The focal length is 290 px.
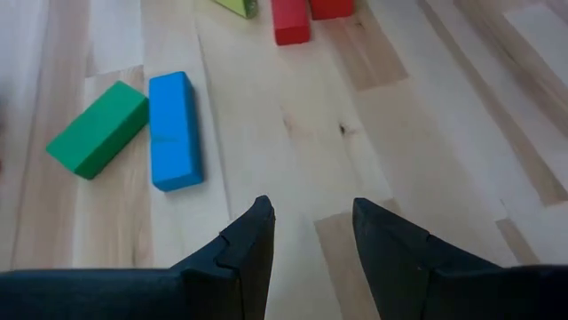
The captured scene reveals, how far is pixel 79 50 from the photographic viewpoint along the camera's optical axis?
223 mm

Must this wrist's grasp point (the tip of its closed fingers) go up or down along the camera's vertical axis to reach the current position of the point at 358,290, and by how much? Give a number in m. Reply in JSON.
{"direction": "down", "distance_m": 0.042}

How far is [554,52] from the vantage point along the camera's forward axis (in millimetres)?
189

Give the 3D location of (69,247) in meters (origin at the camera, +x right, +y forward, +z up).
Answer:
(-0.120, 0.157, -0.047)

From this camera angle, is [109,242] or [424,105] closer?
[109,242]

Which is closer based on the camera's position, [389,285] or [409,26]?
[389,285]

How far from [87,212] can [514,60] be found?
11.22 inches

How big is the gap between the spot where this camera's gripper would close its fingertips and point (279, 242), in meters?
0.05

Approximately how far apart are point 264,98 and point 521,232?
162 mm

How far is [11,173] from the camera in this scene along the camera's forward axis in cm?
17.9

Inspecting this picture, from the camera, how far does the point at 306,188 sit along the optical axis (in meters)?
0.16

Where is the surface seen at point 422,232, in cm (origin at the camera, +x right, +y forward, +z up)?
(3.6, 7.6, -1.8)

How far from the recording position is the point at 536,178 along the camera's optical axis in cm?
15.5

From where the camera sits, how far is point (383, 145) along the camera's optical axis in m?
0.17

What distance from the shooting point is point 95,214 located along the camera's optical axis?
16.4cm

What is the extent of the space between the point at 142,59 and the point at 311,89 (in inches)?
5.14

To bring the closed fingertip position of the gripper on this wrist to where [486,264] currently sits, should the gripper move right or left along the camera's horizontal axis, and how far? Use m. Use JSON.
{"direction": "right", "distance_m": 0.031}

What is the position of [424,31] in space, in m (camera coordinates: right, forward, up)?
(0.100, 0.206, 0.095)

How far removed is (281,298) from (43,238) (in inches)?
5.41

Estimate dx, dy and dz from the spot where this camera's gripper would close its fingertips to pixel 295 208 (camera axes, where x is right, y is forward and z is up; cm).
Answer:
(-0.6, 4.8, -0.6)

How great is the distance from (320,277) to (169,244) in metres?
0.08

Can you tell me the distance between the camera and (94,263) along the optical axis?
152 millimetres

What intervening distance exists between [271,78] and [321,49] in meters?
0.04

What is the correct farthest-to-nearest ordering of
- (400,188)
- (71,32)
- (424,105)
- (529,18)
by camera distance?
(71,32) → (529,18) → (424,105) → (400,188)

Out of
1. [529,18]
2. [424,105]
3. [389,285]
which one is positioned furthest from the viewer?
[529,18]

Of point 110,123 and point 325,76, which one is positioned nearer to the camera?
point 110,123

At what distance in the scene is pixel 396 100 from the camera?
0.18 metres
